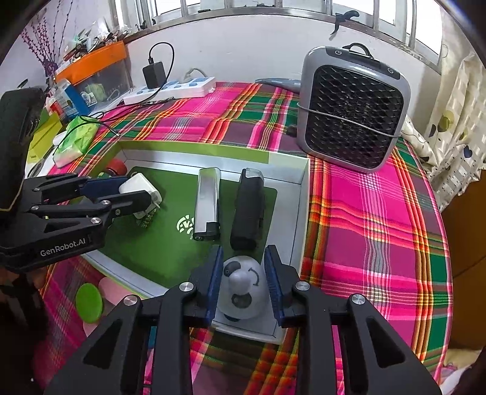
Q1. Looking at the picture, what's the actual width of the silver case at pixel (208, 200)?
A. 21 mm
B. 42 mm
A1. A

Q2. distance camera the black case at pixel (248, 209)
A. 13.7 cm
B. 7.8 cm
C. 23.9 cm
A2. A

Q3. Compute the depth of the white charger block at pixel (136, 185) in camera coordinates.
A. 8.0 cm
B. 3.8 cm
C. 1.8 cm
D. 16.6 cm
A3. D

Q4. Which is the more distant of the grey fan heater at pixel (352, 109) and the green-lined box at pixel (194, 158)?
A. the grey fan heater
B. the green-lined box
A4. B

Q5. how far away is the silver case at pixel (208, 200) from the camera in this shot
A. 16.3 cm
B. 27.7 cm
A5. A

